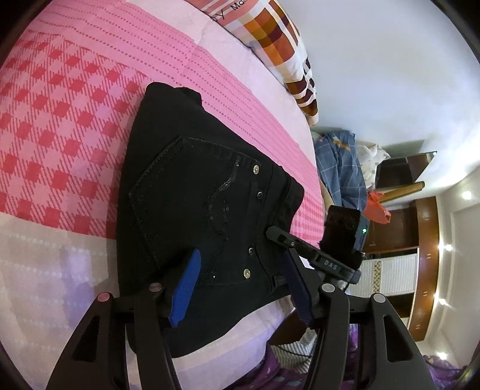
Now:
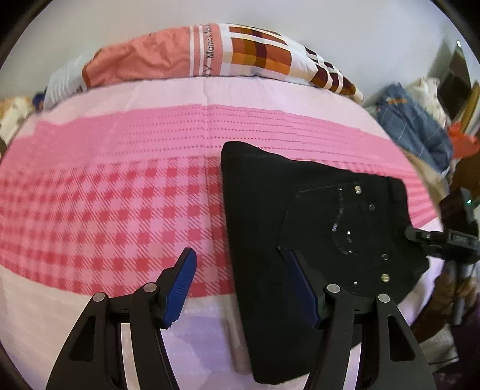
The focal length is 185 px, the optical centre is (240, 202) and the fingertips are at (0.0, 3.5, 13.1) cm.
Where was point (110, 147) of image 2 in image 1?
[88, 27]
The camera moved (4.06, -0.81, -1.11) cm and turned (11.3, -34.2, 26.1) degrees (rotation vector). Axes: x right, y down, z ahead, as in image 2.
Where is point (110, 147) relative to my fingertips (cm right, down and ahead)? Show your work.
Same point in image 1: (88, 27)
Lens distortion: too large to triangulate
Depth by eye ≈ 21.1 cm
Right of the camera ≈ -18.9 cm
Down from the camera ≈ -8.0 cm
Offset = (right, down, depth) - fingertips = (-18.9, -8.0, 21.1) - (0.0, 3.5, 13.1) = (-18.9, -11.5, 8.0) cm
Between the fingers? no
